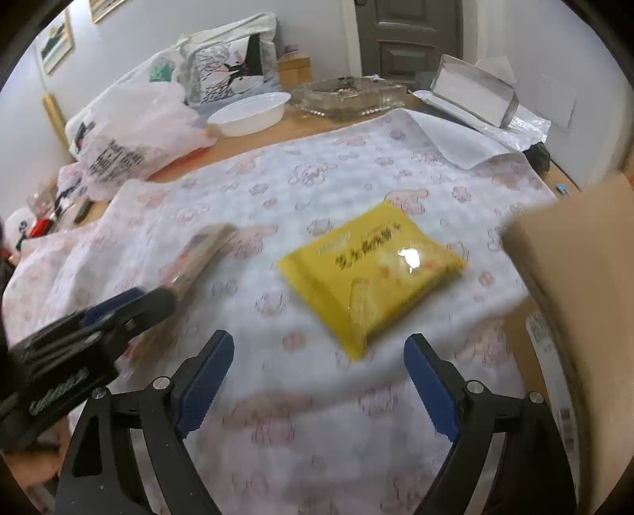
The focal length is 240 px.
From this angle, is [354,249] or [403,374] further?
[354,249]

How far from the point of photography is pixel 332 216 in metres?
0.189

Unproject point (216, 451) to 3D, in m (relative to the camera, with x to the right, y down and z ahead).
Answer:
(-0.056, 0.101, 0.100)

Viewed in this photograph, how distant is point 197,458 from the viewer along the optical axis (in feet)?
0.317

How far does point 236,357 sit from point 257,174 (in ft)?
0.622

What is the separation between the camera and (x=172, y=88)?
25.0cm

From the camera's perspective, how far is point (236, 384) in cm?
12.3

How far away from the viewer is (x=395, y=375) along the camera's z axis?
11.5cm

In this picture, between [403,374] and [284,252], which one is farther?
[284,252]

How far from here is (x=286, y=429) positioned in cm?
10.6

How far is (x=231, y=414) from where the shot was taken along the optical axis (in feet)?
0.368

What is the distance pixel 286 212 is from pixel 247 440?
6.68 inches

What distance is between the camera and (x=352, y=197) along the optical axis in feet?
0.656

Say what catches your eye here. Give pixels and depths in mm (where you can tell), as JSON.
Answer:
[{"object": "clear container", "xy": [474, 89]}, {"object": "white bowl", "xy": [248, 113]}, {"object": "glass dish", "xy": [349, 95]}, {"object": "yellow snack packet", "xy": [373, 269], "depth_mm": 136}, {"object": "cardboard box", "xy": [583, 301]}, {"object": "bar", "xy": [198, 258], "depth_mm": 158}]

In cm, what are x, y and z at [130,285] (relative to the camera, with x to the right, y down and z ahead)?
(-17.4, 1.4, 18.0)

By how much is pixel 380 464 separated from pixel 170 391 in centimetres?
10.1

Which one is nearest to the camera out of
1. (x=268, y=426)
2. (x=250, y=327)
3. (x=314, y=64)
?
(x=268, y=426)

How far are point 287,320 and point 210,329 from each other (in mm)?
53
